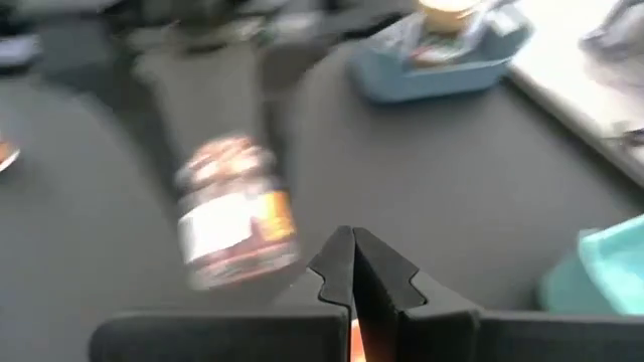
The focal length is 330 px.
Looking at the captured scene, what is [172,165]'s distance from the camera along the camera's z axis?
13.9 centimetres

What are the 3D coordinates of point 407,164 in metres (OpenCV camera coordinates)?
(0.089, -0.019, 0.347)

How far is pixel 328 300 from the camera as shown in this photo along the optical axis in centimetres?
5.9

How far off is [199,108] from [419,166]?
10.29 inches

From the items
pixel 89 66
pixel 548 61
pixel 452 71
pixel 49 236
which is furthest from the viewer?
pixel 548 61

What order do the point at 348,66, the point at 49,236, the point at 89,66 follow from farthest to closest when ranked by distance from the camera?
the point at 348,66 > the point at 49,236 > the point at 89,66

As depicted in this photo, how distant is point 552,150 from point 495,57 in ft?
0.467

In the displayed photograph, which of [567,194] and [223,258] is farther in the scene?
[567,194]

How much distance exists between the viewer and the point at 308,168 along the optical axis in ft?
1.107

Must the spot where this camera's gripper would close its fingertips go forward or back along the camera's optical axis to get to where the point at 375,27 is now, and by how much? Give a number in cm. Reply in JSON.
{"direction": "forward", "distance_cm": 4.9}

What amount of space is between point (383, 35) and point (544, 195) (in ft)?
0.809

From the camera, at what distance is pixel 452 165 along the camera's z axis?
1.145 ft

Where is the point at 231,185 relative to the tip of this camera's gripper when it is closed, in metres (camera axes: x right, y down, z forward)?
(-0.048, -0.017, 0.024)

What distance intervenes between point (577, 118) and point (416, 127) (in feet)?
0.622

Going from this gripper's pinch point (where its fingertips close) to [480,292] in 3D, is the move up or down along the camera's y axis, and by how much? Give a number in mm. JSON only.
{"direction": "down", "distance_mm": 72}

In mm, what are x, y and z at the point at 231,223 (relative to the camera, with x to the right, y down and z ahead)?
(-36, 16, 127)

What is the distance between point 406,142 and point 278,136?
0.247 m

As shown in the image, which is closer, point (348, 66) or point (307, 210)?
point (307, 210)

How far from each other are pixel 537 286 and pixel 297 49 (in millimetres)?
276

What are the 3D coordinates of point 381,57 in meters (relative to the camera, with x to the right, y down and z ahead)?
(0.061, -0.131, 0.341)

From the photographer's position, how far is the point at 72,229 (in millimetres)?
284

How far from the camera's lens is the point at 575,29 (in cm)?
232.8

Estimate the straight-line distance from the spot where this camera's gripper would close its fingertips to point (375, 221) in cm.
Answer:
19.8

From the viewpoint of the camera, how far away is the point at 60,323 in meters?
0.238

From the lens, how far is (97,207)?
29.8 cm

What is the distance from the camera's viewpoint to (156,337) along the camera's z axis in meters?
0.034
